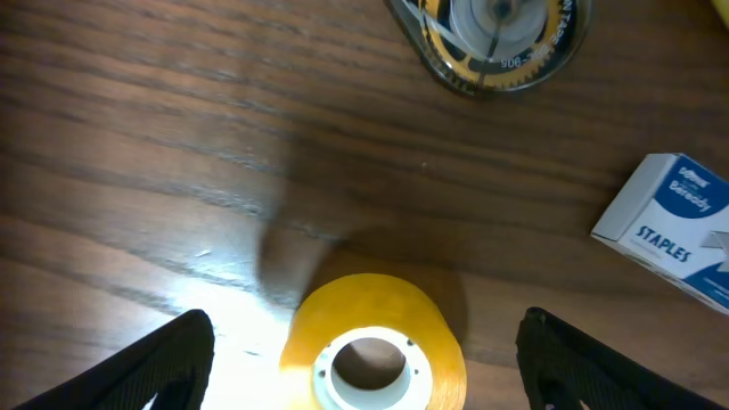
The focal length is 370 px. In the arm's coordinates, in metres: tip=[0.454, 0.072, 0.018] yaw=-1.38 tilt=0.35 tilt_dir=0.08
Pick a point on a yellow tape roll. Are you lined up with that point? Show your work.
Yellow tape roll: pixel (373, 302)
Going straight down, the gripper lands at: (359, 325)
Offset right in the picture ≈ 0.004 m
Offset up in the picture ≈ 0.005 m
Picture right, in the arm's axes = (cos(yaw), sin(yaw)) = (cos(-1.38), sin(-1.38)) = (0.190, -0.982)
Picture up, in the arm's axes = (-sin(yaw), cos(yaw)) = (0.982, 0.190)
Move = offset right · picture right + offset up · picture up = 0.004 · (0.190, -0.982) + 0.005 · (0.982, 0.190) = (0.006, -0.003) m
New position = tip + move = (0.454, 0.072) + (0.006, -0.003) = (0.460, 0.069) m
Distance to move = √(0.006² + (-0.003)²) = 0.007 m
Lined up (within 0.02 m)? 0.007 < 0.02, so yes
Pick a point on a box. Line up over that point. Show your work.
Box: pixel (664, 221)
Going straight down, the gripper lands at: (359, 325)
Offset right in the picture ≈ 0.088 m
Offset up in the picture ≈ 0.029 m
Picture right, in the arm's axes = (cos(yaw), sin(yaw)) = (cos(-1.38), sin(-1.38)) = (0.190, -0.982)
Picture up, in the arm's axes = (-sin(yaw), cos(yaw)) = (0.982, 0.190)
Move = offset right · picture right + offset up · picture up = 0.088 · (0.190, -0.982) + 0.029 · (0.982, 0.190) = (0.045, -0.081) m
New position = tip + move = (0.454, 0.072) + (0.045, -0.081) = (0.499, -0.009) m
Distance to move = √(0.045² + (-0.081)²) = 0.093 m
Lined up to begin with (within 0.02 m)? 0.093 ≥ 0.02, so no
